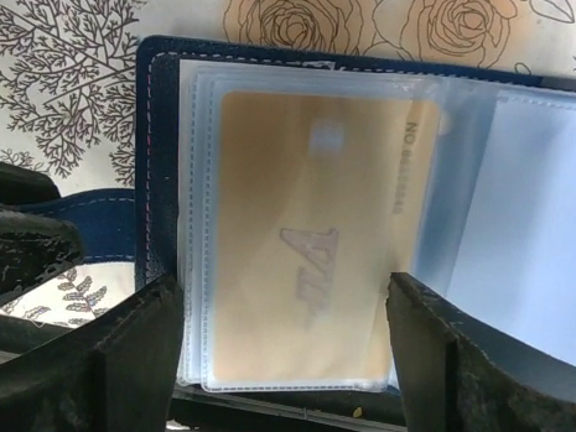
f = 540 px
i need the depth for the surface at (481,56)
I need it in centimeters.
About 13.8 centimetres from the camera.
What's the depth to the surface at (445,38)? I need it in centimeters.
Roughly 13.7 centimetres from the viewpoint.
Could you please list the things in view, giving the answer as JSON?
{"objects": ["card holder with clear plastic sleeves", "tan-gold card", "patterned surface with floral and leaf drawings", "black gripper fingers"]}
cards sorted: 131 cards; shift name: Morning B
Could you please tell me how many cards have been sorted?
So far, 131 cards have been sorted.
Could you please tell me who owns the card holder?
Sorry, the photo can't show that.
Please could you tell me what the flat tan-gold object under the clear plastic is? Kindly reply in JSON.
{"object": "card"}
